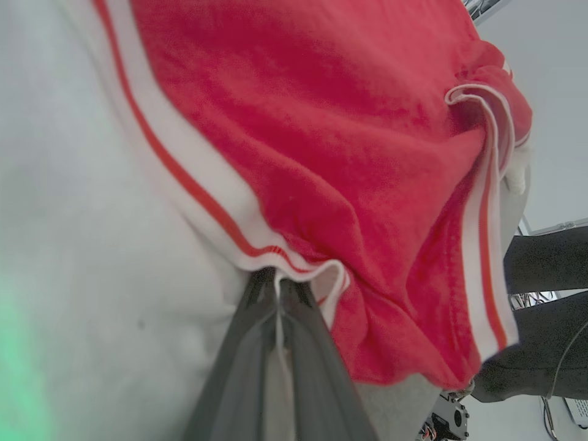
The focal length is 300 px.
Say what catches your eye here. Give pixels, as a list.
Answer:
- shirt (356,154)
- white sleeve (44,245)

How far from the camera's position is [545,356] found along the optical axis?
45.2 centimetres

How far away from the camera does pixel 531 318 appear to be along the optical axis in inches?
19.32

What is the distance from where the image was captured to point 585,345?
0.43 m

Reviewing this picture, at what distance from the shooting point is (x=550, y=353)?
1.476 feet
